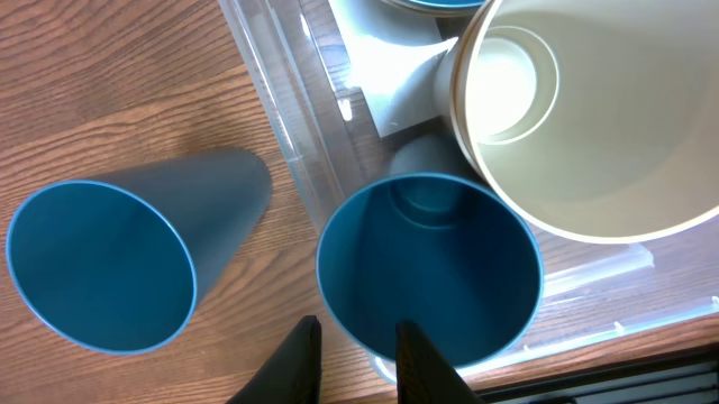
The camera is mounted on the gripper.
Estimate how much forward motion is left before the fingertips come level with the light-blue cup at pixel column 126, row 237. 137 millimetres
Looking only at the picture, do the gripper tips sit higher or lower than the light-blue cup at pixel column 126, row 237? lower
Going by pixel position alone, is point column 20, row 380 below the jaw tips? yes
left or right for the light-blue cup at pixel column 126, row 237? left
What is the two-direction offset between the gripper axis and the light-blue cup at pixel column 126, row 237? left 157 millimetres and down 55 millimetres
